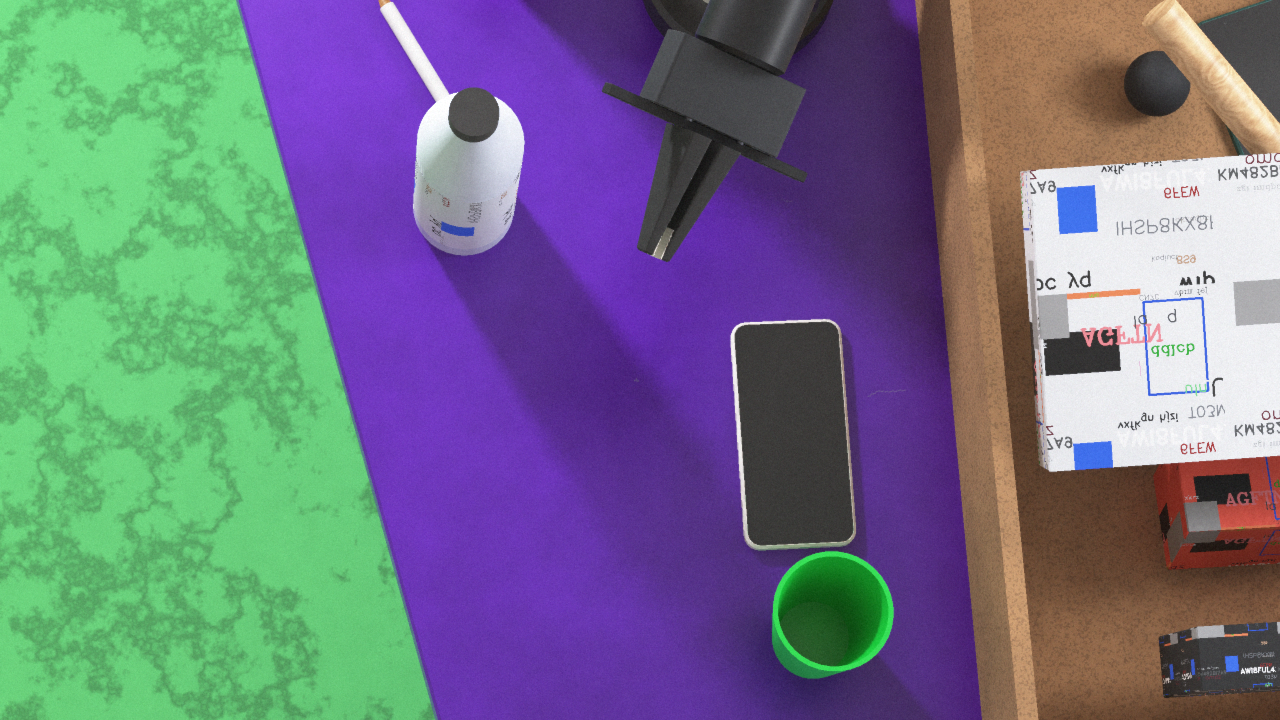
The depth of the cup seen at (830, 615) is 231 cm.
The photo places the bottle seen at (467, 171) at a depth of 220 cm.
The depth at the pen seen at (413, 50) is 237 cm.
Looking through the camera, the ball seen at (1155, 84) is about 237 cm away.
The point at (1149, 330) sits 221 cm from the camera.
Weighing the point at (142, 590) against the point at (1126, 225) for camera distance, the nearer is the point at (1126, 225).
Between the point at (157, 284) and the point at (936, 46), the one lying at greater depth is the point at (157, 284).
